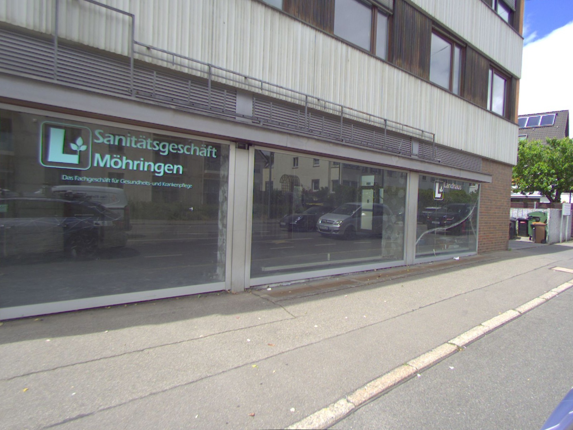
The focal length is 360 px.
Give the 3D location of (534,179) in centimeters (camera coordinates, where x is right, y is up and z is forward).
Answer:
(1446, 201, 2024)

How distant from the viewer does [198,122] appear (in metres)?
4.86

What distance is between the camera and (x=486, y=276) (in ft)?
25.1

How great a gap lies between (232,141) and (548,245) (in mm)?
15028

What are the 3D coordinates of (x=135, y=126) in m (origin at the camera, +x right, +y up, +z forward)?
(-1.98, 1.12, 4.73)

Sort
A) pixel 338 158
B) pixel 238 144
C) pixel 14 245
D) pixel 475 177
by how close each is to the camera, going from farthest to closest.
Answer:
pixel 475 177, pixel 14 245, pixel 338 158, pixel 238 144

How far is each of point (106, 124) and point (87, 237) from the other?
7729 mm

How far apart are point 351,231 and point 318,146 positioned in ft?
39.2

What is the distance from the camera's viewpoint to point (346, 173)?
1890cm

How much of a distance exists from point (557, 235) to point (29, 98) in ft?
66.4

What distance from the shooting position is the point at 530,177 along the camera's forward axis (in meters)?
20.6

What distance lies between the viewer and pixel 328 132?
6509 mm

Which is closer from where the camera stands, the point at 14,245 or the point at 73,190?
the point at 14,245

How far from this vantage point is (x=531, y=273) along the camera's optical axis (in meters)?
8.07

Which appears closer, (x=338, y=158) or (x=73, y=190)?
(x=338, y=158)

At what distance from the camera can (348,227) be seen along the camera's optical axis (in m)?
18.8

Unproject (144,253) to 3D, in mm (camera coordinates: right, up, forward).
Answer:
(-3217, -847, 8184)

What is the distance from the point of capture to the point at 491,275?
7.72 meters

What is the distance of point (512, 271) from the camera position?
8.35 metres

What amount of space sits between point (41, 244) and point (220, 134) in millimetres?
5328

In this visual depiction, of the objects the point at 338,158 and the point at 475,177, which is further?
the point at 475,177

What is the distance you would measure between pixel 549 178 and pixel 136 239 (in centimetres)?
2145

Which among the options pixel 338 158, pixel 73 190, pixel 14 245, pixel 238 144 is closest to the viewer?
pixel 238 144
